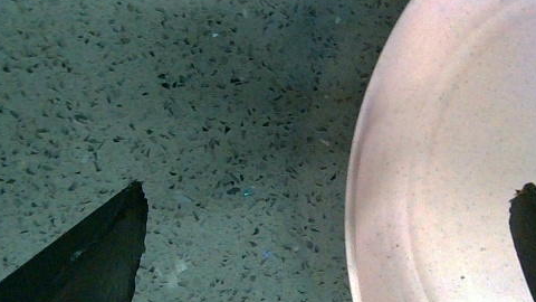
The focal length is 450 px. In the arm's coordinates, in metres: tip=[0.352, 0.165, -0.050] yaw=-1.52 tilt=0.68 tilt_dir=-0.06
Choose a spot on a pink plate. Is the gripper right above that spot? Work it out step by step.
Pink plate: at (508, 83)
Going straight down, the gripper lands at: (297, 191)
Offset right in the picture ≈ 0.078 m
Offset up in the picture ≈ 0.040 m
Picture right, in the arm's axes = (cos(yaw), sin(yaw)) = (cos(-1.52), sin(-1.52)) = (0.051, -0.999)
Picture up, in the arm's axes = (-sin(yaw), cos(yaw)) = (0.999, 0.051)
Move = offset right * picture right + offset up * picture up = 0.078 * (0.051, -0.999) + 0.040 * (0.999, 0.051) = (0.044, -0.076) m
Goal = tip + move = (0.352, 0.165) + (0.044, -0.076) = (0.396, 0.089) m
Distance to move = sqrt(0.044^2 + (-0.076)^2) = 0.088 m
Lined up (within 0.02 m)? 0.088 >= 0.02, so no
